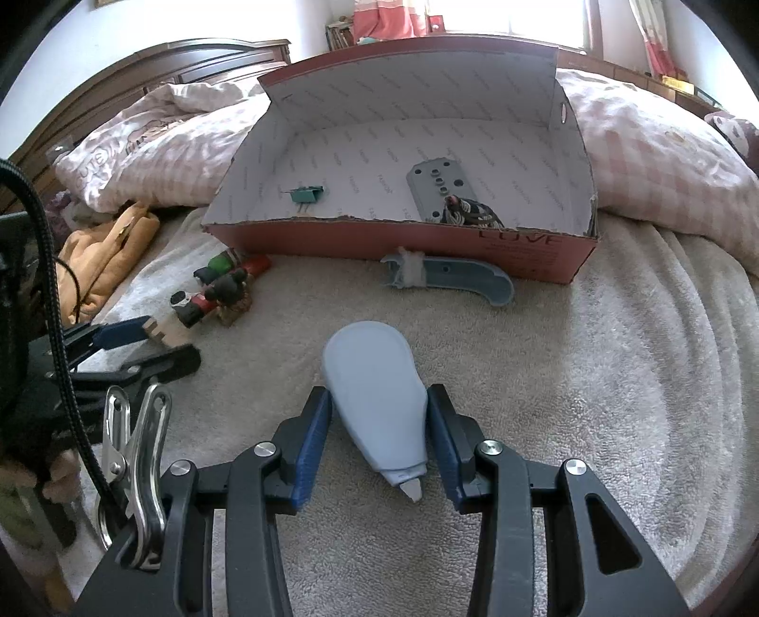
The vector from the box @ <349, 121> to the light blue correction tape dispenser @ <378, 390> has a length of 0.274 m.
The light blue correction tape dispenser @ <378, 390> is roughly 0.034 m across.
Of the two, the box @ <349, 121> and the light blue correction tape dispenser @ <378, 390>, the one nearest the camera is the light blue correction tape dispenser.
